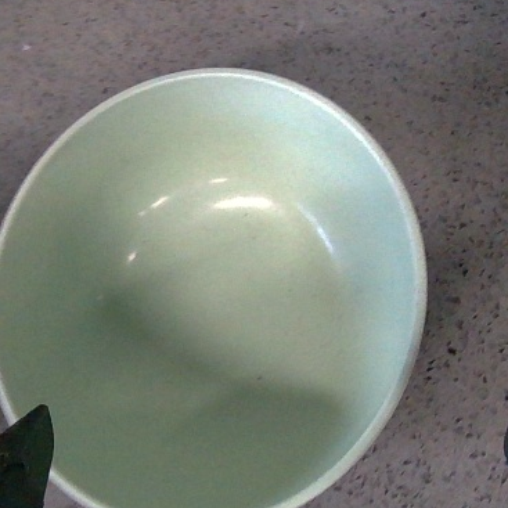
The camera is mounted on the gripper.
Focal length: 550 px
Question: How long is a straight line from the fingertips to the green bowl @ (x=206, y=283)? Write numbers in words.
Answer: Twelve centimetres.

